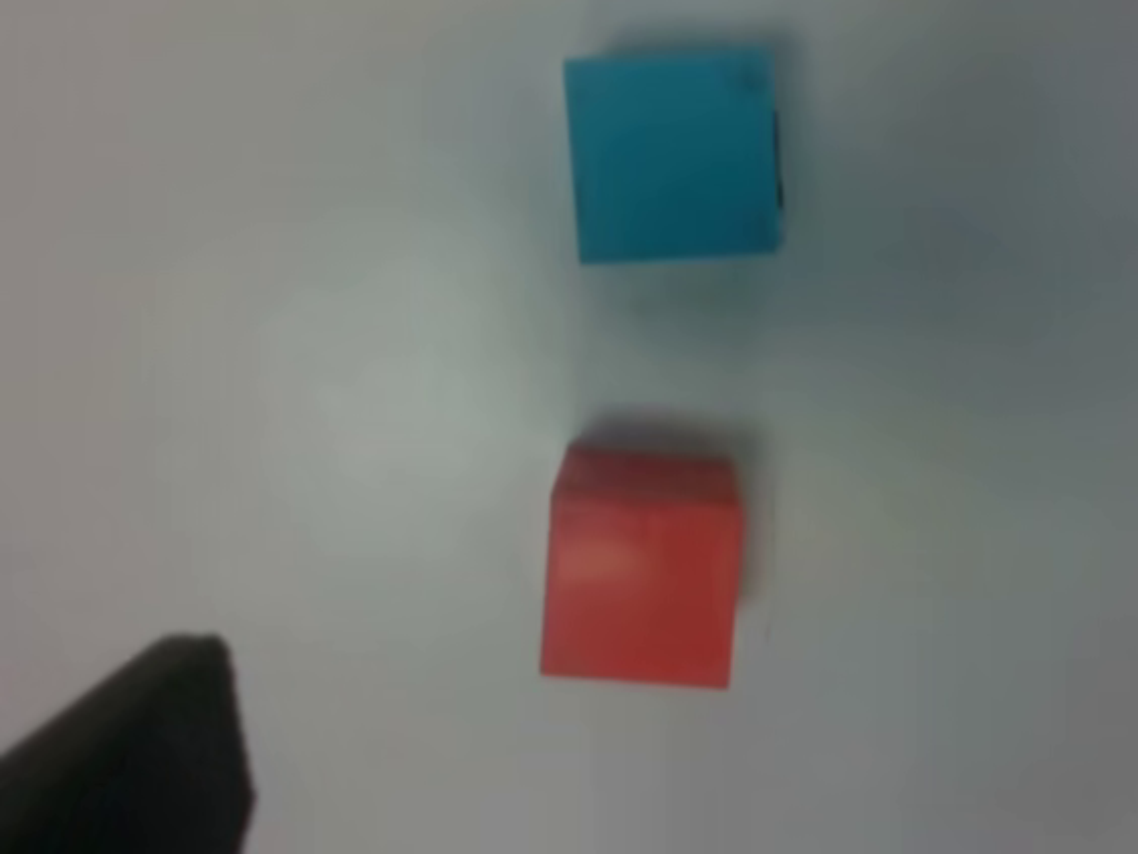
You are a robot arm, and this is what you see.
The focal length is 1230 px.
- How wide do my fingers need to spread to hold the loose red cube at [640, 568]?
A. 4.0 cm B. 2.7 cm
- A
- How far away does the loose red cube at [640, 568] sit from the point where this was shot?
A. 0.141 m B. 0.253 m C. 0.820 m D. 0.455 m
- B
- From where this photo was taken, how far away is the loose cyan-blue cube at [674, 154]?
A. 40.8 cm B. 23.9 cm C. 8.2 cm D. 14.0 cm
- B
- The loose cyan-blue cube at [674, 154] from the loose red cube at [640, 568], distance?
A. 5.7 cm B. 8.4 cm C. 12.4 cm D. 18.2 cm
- B
